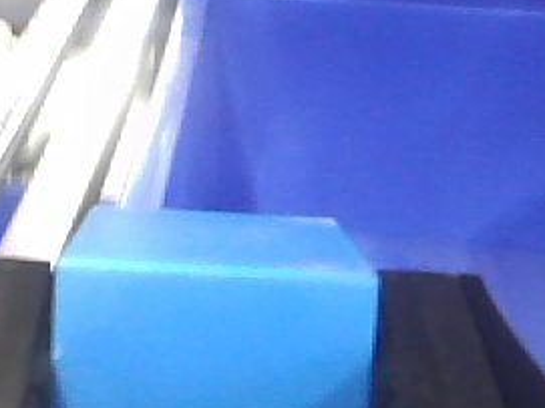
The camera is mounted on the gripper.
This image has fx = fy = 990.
(1) depth from camera for the blue bin at pixel (531, 139)
Use centimeters. Answer in JSON.
Solution: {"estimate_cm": 63.1}
(2) Straight-line distance, the blue bin at pixel (531, 139) to the spot at (288, 73) (centimeters)? Answer in JSON.
Solution: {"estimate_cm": 15.6}
(3) need distance the spot at (250, 55) to the spot at (352, 77)
Use centimeters. Answer in JSON.
Solution: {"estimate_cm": 6.4}
(4) If I'm looking through this camera, how far away is the spot at (487, 264) (centimeters)? Answer in JSON.
Solution: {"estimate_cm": 66.3}
(5) Please report the distance between the lens and the spot at (288, 73). Use centimeters. Answer in JSON.
Solution: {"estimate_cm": 60.6}
(6) Depth check: is the spot at (419, 328) in front of the spot at (352, 77) from the camera's point of view? Answer in JSON.
Solution: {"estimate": true}
(7) Which one is farther, camera-wise: the spot at (77, 268) or the spot at (250, 55)? Answer in JSON.
Solution: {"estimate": "spot at (250, 55)"}
(8) The spot at (473, 123) — depth (centimeters)? Answer in JSON.
Solution: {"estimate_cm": 62.5}
